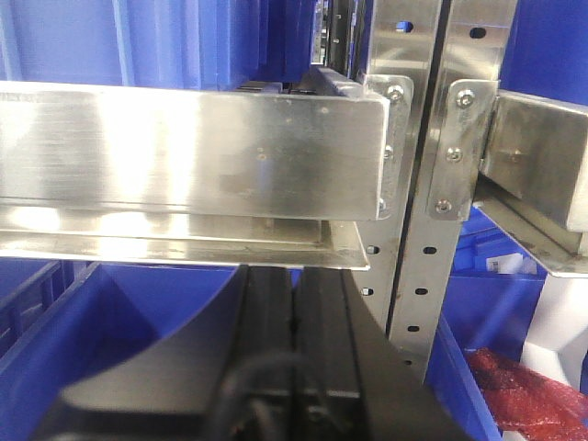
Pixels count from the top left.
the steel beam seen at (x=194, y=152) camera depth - 9.6 in
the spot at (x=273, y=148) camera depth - 9.6 in
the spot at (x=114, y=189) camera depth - 9.9 in
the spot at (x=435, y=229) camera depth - 16.4 in
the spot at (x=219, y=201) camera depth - 10.0 in
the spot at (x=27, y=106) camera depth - 9.2 in
